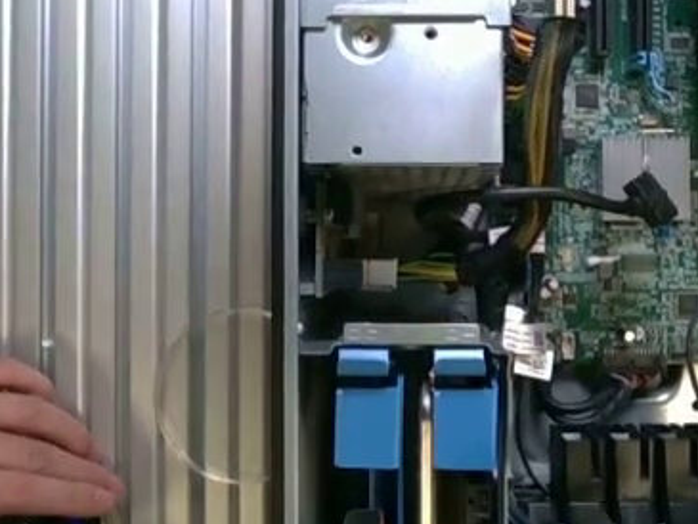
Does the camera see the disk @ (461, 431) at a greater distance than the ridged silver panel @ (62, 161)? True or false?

false

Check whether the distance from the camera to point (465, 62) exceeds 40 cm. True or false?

false

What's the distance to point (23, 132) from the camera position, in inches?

Close to 16.7 in.

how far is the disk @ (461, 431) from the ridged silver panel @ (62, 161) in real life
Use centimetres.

It's about 28.5 cm.

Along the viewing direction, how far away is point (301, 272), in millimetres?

Its depth is about 254 mm.

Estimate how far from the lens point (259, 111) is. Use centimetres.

Maybe 41.3 cm.

